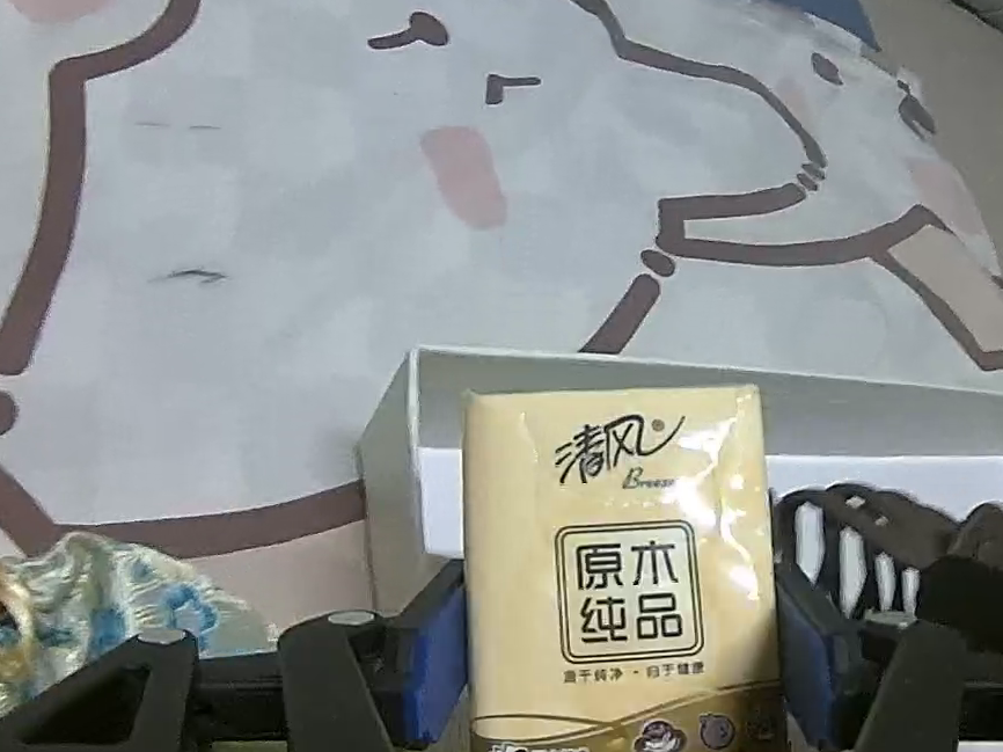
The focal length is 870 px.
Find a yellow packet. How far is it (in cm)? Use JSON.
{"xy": [615, 515], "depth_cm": 13.2}
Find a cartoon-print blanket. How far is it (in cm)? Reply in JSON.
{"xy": [133, 143], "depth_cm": 22.5}
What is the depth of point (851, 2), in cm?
56.9
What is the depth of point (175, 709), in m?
0.076
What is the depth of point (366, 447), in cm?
22.1
